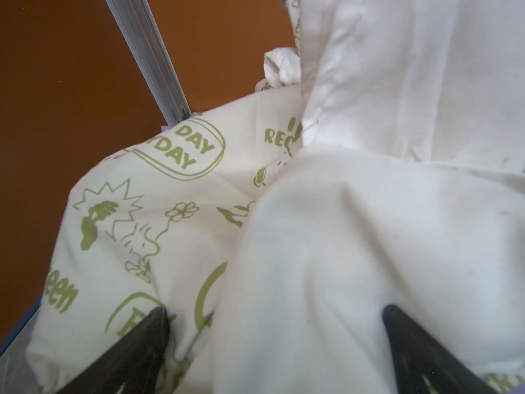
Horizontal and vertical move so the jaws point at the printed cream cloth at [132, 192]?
Slide 8.2cm to the left and 3.2cm up.
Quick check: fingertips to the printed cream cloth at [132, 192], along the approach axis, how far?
5.2cm along the approach axis.
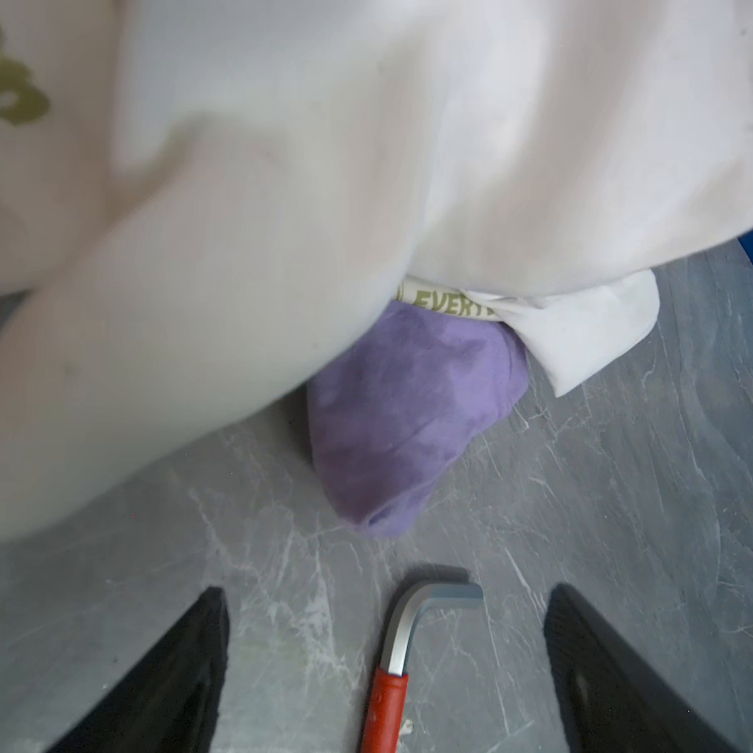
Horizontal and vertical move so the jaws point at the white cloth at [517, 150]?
Slide 2.8cm to the right and 8.6cm up.
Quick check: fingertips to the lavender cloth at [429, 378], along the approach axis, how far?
7.4cm along the approach axis.
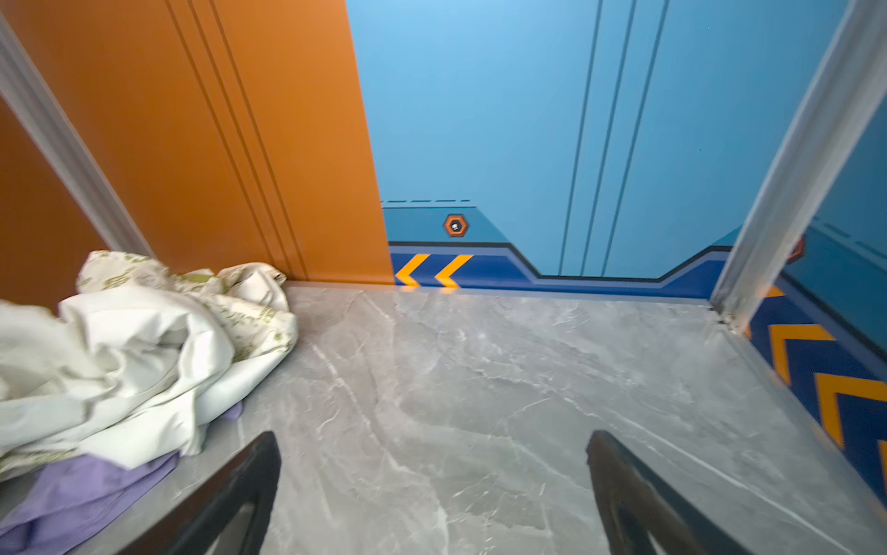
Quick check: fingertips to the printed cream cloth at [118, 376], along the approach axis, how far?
18.9cm along the approach axis.
